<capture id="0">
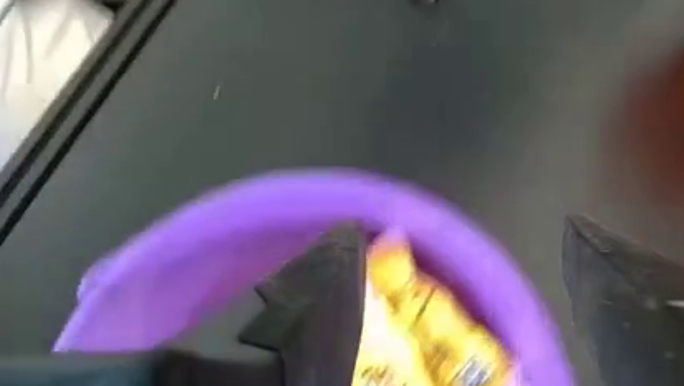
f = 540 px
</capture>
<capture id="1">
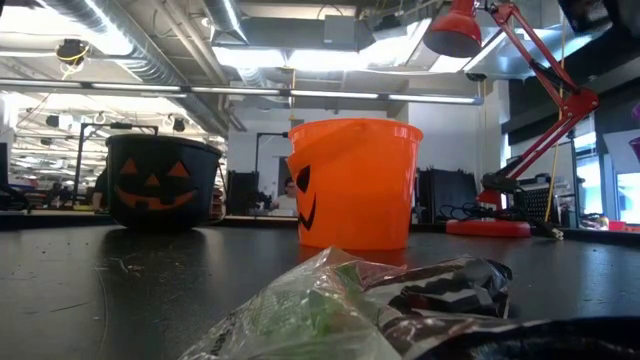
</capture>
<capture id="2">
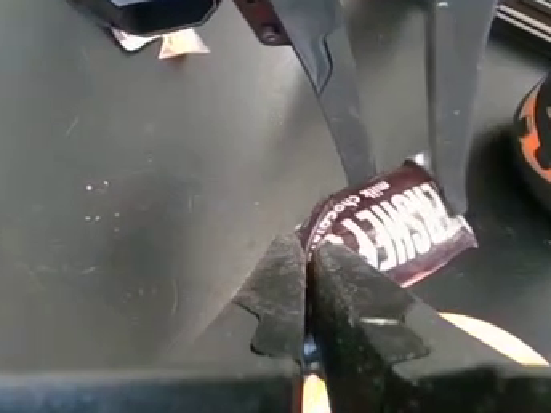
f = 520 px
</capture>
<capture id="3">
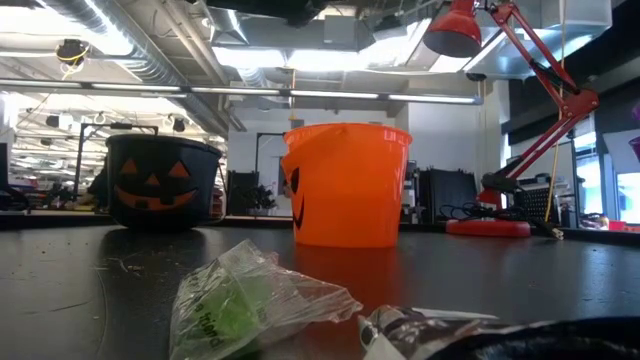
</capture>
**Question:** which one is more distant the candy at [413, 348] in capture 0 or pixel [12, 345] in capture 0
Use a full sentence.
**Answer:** Between the candy at [413, 348] in capture 0 and pixel [12, 345] in capture 0, the greater distance from the camera belongs to pixel [12, 345] in capture 0.

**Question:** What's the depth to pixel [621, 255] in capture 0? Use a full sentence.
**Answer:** The camera sees pixel [621, 255] in capture 0 at a depth of 80 millimeters.

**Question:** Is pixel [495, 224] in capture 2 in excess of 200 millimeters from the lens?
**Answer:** Yes.

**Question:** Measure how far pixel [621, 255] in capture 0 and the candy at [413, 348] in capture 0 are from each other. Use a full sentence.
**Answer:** The actual distance between pixel [621, 255] in capture 0 and the candy at [413, 348] in capture 0 is close to 105 millimeters.

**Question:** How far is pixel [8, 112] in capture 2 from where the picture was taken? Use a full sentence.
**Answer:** The picture puts pixel [8, 112] in capture 2 at a depth of 326 millimeters.

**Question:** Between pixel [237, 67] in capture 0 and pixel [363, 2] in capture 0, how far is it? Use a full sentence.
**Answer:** The actual distance between pixel [363, 2] in capture 0 and pixel [237, 67] in capture 0 is close to 81 millimeters.

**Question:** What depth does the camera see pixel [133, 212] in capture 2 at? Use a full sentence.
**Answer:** Pixel [133, 212] in capture 2 sits 329 millimeters from the camera.

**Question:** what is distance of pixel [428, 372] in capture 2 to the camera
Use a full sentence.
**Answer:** The z-distance from the camera to pixel [428, 372] in capture 2 is 58 millimeters.

